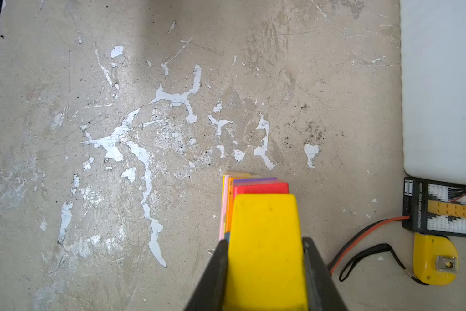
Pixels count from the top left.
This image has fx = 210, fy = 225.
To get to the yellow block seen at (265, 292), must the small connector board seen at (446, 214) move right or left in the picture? Left
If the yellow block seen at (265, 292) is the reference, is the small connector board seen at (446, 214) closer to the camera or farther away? Farther
